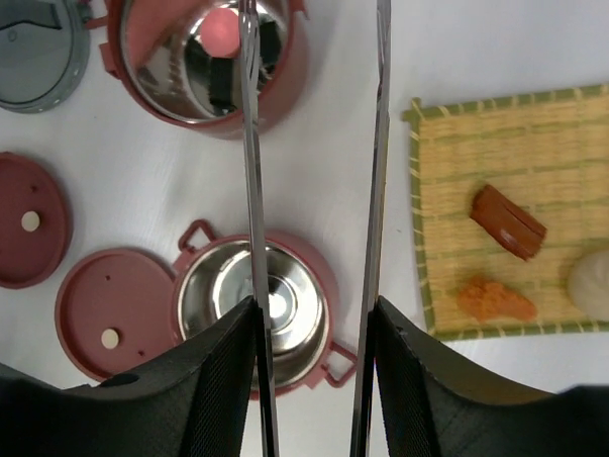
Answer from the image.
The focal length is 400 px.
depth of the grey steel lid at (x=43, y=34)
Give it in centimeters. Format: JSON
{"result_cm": 38.8}
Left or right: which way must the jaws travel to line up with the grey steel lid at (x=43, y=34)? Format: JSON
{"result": "left"}
